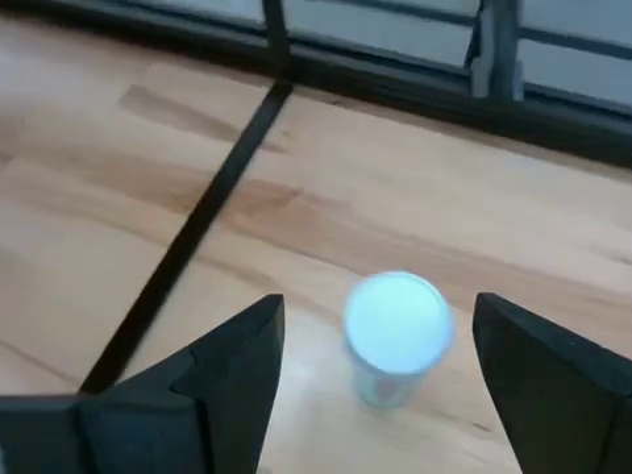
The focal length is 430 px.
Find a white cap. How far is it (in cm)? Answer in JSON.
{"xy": [398, 317], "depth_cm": 10.1}
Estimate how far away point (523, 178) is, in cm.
19.6
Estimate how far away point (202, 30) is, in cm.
23.4
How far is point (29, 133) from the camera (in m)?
0.226
